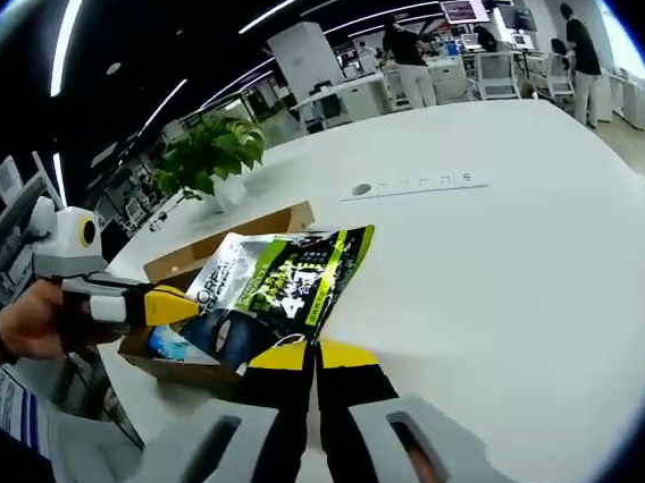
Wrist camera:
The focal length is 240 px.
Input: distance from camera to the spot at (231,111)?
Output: 507.6 centimeters.
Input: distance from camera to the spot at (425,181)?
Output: 40.8 centimeters.
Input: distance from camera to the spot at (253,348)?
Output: 13.8 centimeters.
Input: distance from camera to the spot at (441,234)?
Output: 30.4 centimeters.
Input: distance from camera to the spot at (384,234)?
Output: 35.3 centimeters.
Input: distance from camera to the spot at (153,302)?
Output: 15.4 centimeters.
